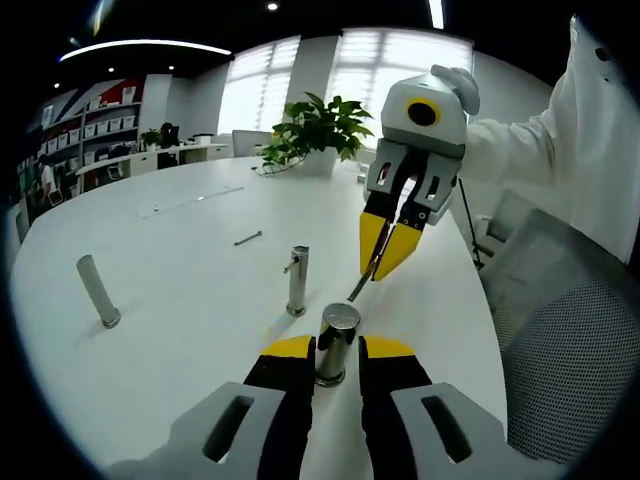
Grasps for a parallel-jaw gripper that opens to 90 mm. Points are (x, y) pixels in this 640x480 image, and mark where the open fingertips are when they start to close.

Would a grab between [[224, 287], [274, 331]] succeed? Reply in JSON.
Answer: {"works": false, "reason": "misses"}

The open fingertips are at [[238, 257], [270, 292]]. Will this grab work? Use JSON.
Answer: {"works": false, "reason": "finger_hits_object"}

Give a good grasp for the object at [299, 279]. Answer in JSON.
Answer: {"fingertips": [[279, 273], [306, 295]]}

